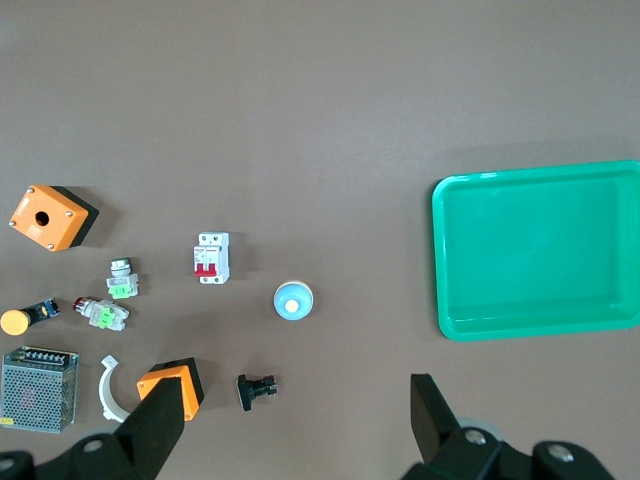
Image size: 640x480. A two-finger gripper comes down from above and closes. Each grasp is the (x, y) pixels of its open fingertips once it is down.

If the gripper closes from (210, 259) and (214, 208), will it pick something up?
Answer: No

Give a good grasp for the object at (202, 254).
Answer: [[192, 258], [232, 257]]

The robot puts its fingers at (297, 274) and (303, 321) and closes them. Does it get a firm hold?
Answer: Yes

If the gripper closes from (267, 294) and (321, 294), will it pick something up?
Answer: Yes

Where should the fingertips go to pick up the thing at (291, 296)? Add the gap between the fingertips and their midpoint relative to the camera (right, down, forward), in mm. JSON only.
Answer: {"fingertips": [[270, 290], [317, 306]], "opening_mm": 81, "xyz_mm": [-46, 93, 631]}

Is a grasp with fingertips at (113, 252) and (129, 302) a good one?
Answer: Yes

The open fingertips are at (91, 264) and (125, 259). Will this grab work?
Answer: No

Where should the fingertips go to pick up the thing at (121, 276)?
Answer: [[100, 280], [149, 272]]

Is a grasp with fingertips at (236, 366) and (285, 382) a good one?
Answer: No

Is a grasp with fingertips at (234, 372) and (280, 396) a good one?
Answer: Yes

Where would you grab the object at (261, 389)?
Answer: [[233, 377], [280, 394]]

